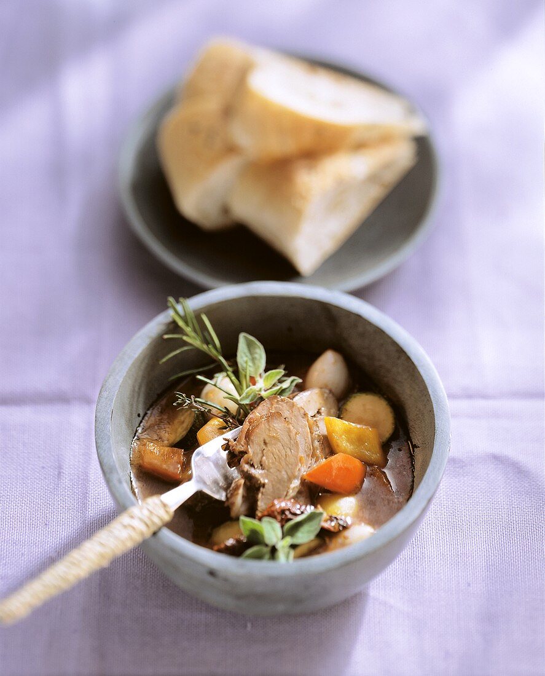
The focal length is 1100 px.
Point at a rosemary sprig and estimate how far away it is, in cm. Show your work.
Position in the image: (235, 372)
Opposite edges: (168, 302), (266, 398)
Span in the image = √((266 − 168)² + (398 − 302)²) = 137 px
Physical span ≈ 5.8 cm
Depth = focal length × physical span ÷ span in the image = 1100 × 5.8 ÷ 137 = 46.6 cm
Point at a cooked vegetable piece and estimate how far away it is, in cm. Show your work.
Position in the image: (338, 474)
Opposite edges: (305, 474), (364, 474)
Span in the image = 364 − 305 = 59 px
Physical span ≈ 2.4 cm
Depth = focal length × physical span ÷ span in the image = 1100 × 2.4 ÷ 59 = 44.7 cm
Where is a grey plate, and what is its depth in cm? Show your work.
Position in the image: (246, 246)
Opposite edges: (125, 208), (424, 232)
Span in the image = √((424 − 125)² + (232 − 208)²) = 300 px
Physical span ≈ 16.3 cm
Depth = focal length × physical span ÷ span in the image = 1100 × 16.3 ÷ 300 = 59.8 cm
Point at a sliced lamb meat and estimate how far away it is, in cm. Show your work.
Position in the image: (274, 451)
Opposite edges: (257, 515), (286, 397)
Span in the image = √((286 − 257)² + (515 − 397)²) = 122 px
Physical span ≈ 4.8 cm
Depth = focal length × physical span ÷ span in the image = 1100 × 4.8 ÷ 122 = 43.3 cm
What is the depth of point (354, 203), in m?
0.616
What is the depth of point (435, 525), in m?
0.495
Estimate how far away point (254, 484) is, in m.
0.427
